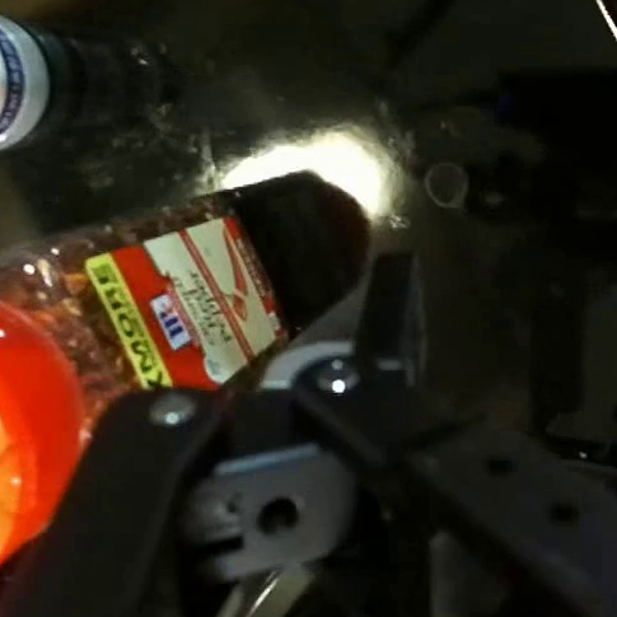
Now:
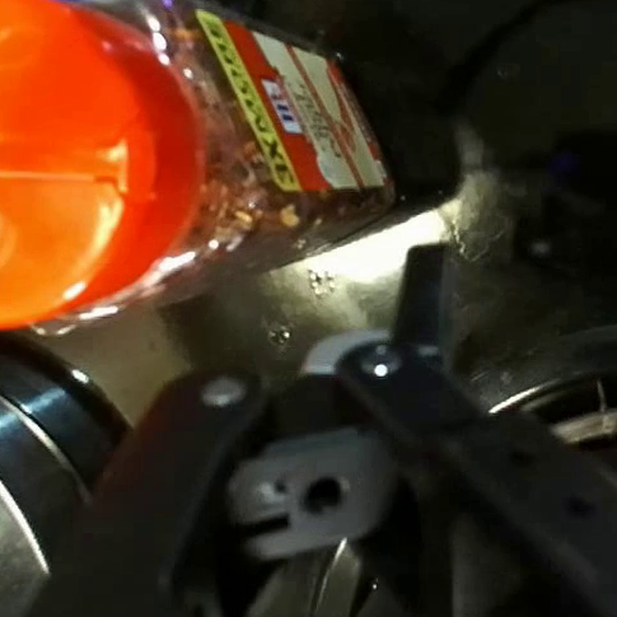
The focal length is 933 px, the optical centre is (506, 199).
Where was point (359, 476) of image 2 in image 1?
on the gripper
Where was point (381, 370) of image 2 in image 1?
on the gripper
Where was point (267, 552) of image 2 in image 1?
on the gripper
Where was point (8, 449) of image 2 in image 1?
out of view
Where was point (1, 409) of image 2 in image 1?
out of view
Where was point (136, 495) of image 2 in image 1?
on the gripper
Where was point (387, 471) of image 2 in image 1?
on the gripper
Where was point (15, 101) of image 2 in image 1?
out of view
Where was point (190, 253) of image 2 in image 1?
hidden
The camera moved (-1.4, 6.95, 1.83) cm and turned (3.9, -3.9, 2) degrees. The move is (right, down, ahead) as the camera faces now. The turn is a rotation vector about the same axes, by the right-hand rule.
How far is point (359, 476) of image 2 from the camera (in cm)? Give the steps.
Same point in image 1: it moves with the camera, so can't triangulate
Depth by eye: about 11.4 cm
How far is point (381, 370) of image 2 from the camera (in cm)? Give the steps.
Same point in image 1: it moves with the camera, so can't triangulate
Depth by eye: about 11.7 cm
